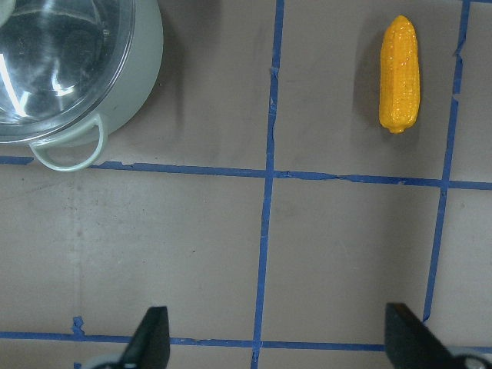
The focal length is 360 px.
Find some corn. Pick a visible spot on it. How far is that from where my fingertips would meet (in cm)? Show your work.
Where the fingertips would meet: at (274, 315), depth ≈ 16.0 cm
Corn: at (400, 73), depth ≈ 41.1 cm
Forward = object depth - fingertip depth = 41.1 - 16.0 = 25.1 cm
Right of the fingertips ≈ 16.2 cm
Down from the fingertips ≈ -18.6 cm
Straight-line distance = √(forward² + right² + down²) = √(25.1² + 16.2² + (-18.6)²) = 35.2 cm
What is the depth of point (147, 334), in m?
0.12
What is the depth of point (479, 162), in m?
0.47
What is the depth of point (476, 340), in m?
0.50
